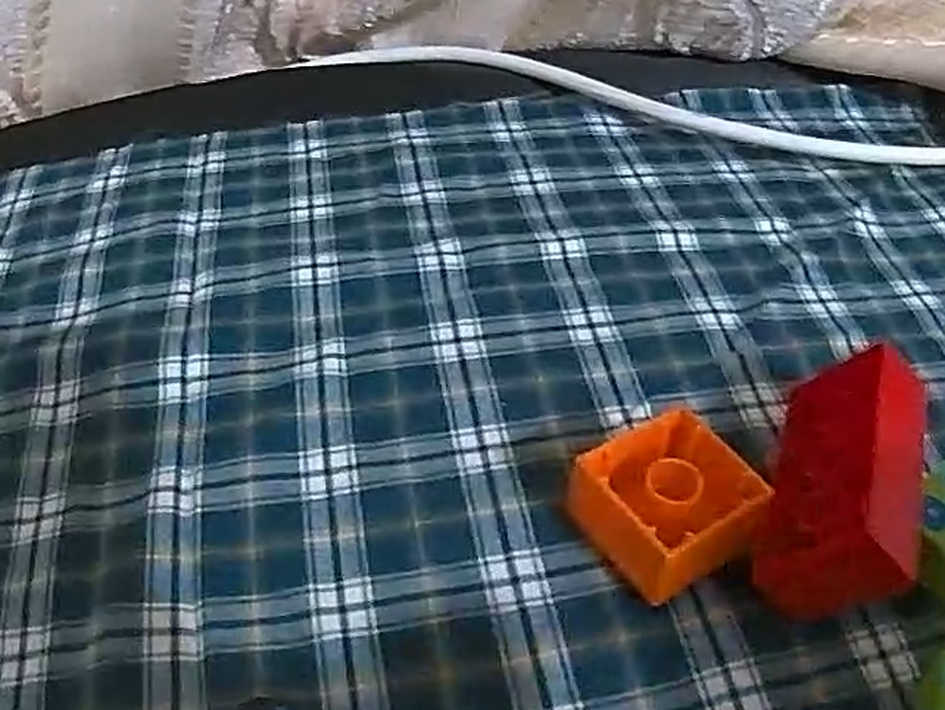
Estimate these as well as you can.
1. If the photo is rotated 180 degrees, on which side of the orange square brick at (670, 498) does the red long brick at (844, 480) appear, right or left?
Left
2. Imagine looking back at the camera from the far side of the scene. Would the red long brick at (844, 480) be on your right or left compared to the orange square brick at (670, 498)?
Left
